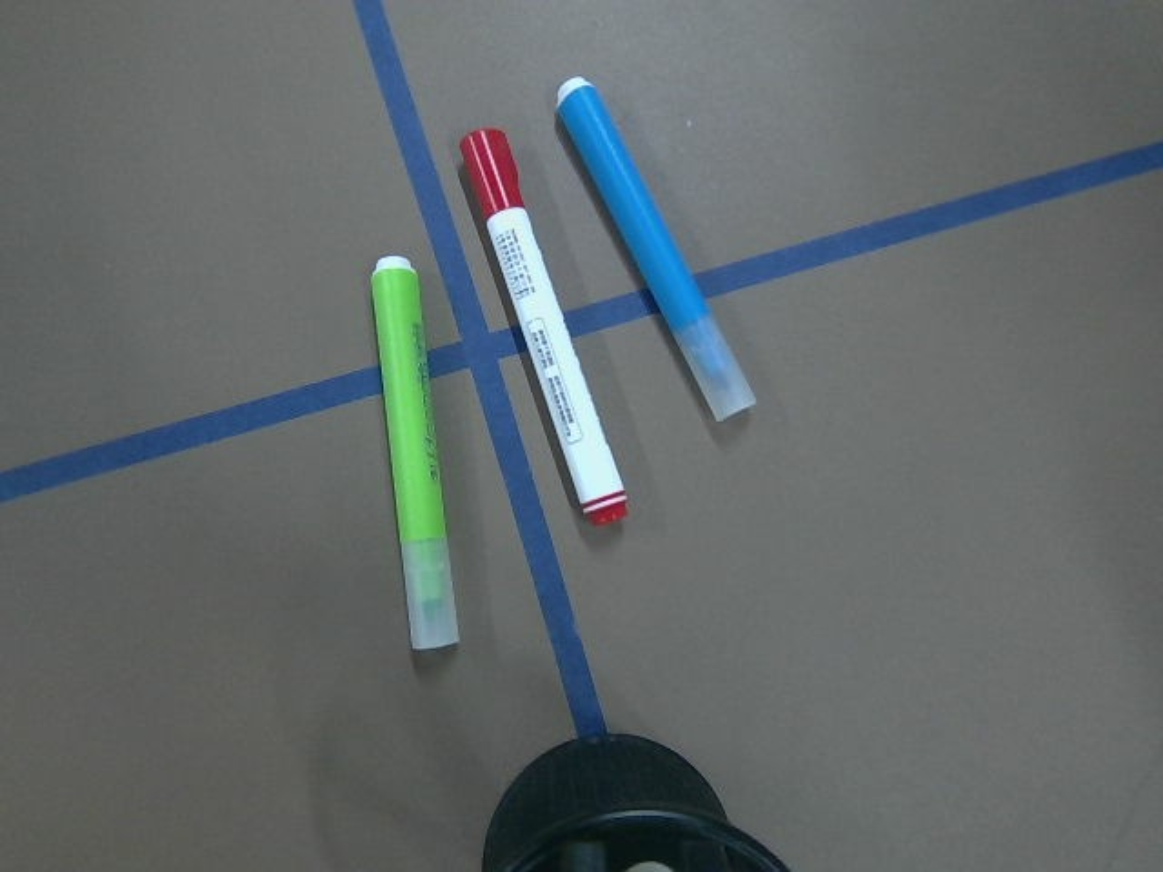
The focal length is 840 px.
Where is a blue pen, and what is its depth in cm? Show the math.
Location: (584, 113)
Endpoints: (567, 81), (737, 412)
Size in pixels = sqrt((737 - 567)^2 + (412 - 81)^2) = 372 px
Physical size ≈ 13.2 cm
Depth = focal length * physical size / size in pixels = 840 * 13.2 / 372 = 29.8 cm
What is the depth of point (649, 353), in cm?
30.0
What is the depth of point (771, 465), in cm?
29.7
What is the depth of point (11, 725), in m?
0.272
